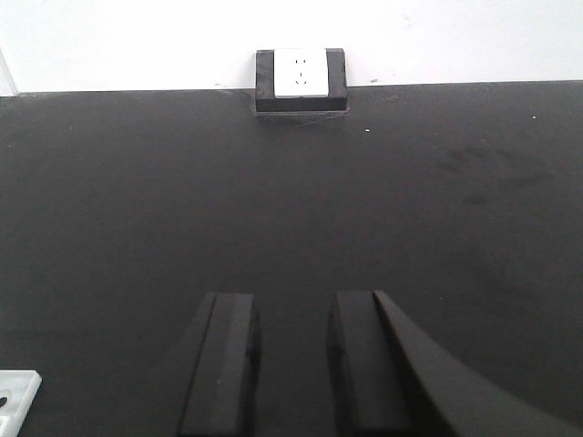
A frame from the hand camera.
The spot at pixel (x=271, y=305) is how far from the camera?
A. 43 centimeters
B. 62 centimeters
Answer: A
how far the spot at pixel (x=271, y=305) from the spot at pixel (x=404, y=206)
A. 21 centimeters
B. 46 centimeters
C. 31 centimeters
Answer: A
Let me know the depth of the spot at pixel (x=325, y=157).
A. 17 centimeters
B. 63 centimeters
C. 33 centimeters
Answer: B
